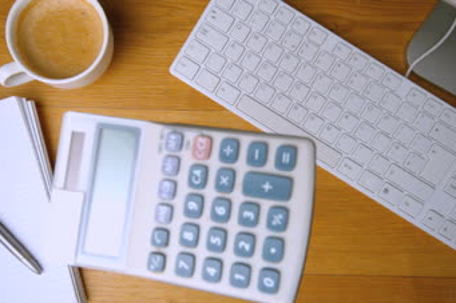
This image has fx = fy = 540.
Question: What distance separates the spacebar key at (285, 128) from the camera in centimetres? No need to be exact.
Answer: Approximately 43 centimeters.

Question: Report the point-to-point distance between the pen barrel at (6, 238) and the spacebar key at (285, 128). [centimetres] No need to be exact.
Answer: Roughly 24 centimeters in a straight line.

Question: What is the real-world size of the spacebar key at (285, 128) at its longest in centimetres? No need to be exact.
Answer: 9 centimeters.

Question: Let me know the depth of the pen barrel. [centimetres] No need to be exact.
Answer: The pen barrel sits about 43 centimeters away.

